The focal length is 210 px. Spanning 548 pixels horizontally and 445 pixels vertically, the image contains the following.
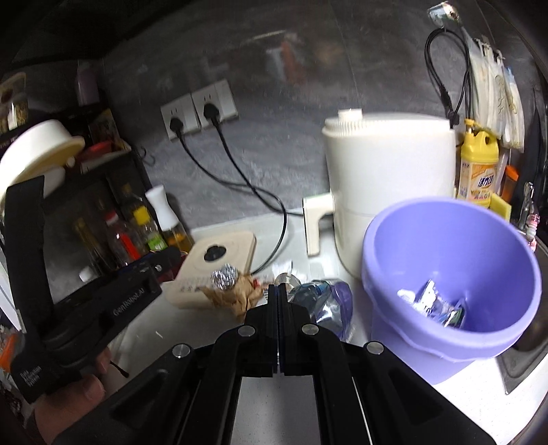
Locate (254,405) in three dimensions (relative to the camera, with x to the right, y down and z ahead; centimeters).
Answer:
(-2.5, 21.8, 20.3)

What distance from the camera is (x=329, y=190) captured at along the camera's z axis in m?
0.476

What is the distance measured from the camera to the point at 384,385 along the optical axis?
0.039 meters

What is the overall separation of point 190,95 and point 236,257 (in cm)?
37.8

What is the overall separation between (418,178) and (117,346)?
1.982 feet

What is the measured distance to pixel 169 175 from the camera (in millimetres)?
477

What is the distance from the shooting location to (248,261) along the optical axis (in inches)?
17.25

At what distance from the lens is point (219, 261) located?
17.63 inches

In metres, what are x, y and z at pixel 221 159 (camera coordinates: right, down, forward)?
(-0.121, -0.172, 0.451)

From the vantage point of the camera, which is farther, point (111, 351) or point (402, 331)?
point (111, 351)

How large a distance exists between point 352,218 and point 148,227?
0.440 meters

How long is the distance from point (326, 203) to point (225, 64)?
35.9cm

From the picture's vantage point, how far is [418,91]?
0.310 meters

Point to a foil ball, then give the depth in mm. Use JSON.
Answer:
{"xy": [224, 274], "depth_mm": 346}

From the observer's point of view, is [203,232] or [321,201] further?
[203,232]

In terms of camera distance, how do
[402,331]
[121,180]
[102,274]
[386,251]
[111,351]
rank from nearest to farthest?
[402,331], [386,251], [111,351], [102,274], [121,180]

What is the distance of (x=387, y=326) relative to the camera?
0.492 ft

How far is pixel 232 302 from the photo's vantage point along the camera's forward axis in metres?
0.314
